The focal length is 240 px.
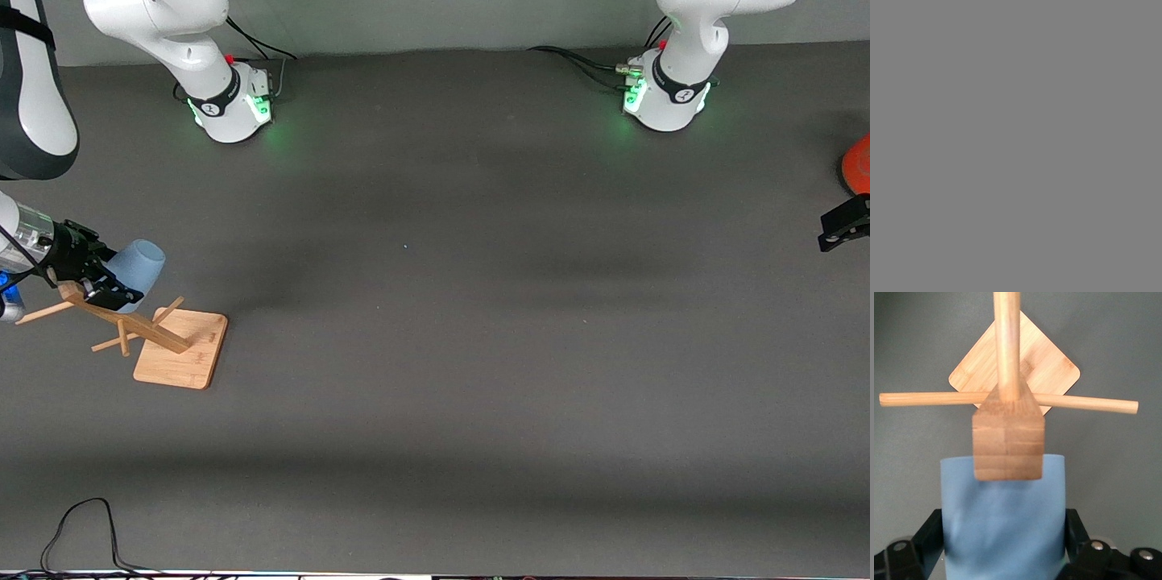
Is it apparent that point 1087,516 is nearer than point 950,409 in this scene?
No

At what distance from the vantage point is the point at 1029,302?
38.3cm

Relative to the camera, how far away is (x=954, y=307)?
1.256ft

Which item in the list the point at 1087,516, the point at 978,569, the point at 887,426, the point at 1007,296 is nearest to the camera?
the point at 1007,296

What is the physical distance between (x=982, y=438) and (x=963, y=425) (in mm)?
366

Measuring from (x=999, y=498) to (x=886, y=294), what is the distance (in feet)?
1.357

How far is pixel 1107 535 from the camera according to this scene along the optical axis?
1.674 ft

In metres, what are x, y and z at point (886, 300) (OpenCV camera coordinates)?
(-0.209, -0.215, 0.379)

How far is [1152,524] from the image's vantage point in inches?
19.84

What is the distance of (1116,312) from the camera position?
1.271 feet

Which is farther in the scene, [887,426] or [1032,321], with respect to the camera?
[887,426]

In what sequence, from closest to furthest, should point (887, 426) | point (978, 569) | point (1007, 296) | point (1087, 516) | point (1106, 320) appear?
point (1007, 296) → point (978, 569) → point (1106, 320) → point (887, 426) → point (1087, 516)

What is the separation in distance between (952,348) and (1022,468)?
0.367 m

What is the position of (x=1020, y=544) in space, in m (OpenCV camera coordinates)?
(0.001, 0.053, 0.118)

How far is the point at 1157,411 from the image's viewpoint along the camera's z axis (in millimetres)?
435

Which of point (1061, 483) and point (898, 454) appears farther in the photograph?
point (898, 454)

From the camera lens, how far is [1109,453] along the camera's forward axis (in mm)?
457

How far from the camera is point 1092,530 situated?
0.506 m

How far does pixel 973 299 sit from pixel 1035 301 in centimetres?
9.9

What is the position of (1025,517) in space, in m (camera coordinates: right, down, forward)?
(0.003, 0.040, 0.118)

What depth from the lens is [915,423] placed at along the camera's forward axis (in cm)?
43.7

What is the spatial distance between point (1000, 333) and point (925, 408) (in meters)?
0.371

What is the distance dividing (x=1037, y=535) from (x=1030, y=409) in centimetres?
6.5
